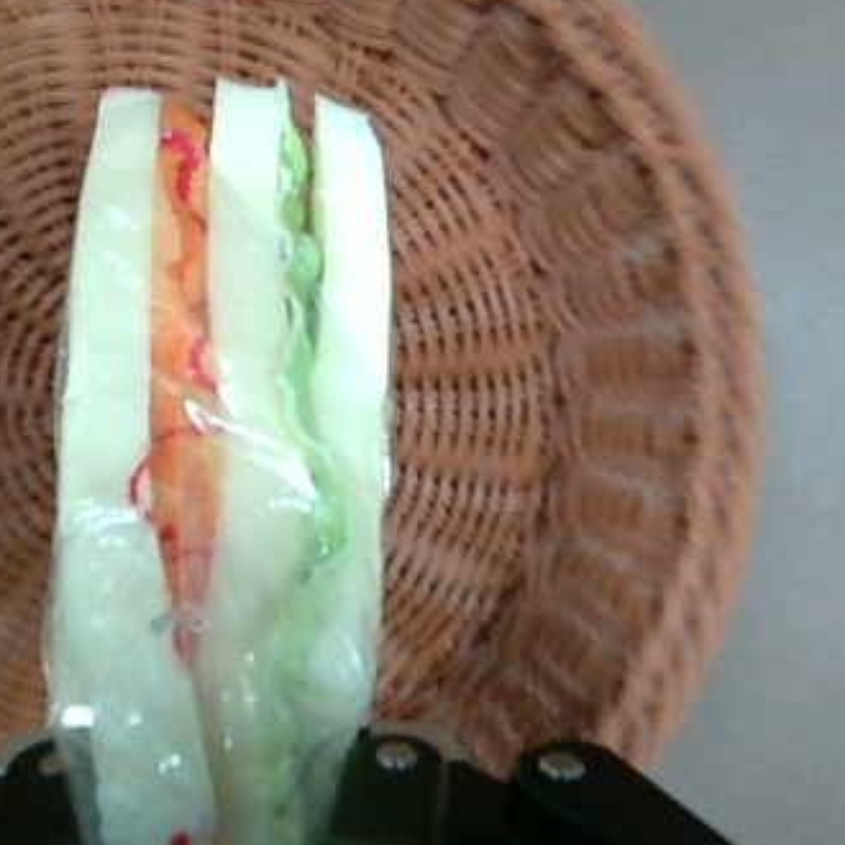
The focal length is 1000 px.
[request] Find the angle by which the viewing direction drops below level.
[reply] approximately 78°
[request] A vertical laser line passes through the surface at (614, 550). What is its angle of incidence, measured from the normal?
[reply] approximately 62°
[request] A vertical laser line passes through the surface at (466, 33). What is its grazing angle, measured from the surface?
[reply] approximately 35°
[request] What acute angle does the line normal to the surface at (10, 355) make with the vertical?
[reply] approximately 4°
